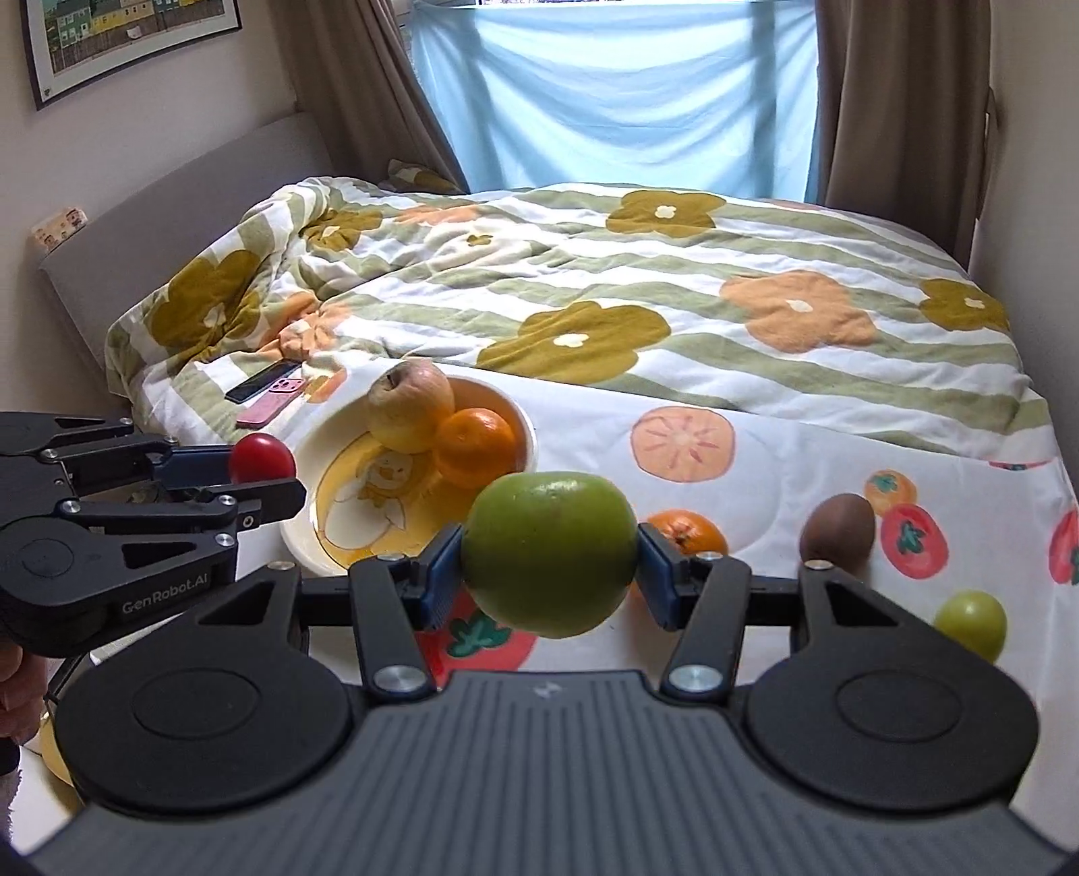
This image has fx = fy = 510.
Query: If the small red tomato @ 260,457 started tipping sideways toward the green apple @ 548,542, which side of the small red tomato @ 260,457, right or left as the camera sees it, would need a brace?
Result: Right.
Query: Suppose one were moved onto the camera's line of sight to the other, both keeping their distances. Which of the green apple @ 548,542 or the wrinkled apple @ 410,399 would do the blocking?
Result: The green apple.
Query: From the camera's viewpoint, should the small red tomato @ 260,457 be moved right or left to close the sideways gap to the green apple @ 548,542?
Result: Right.
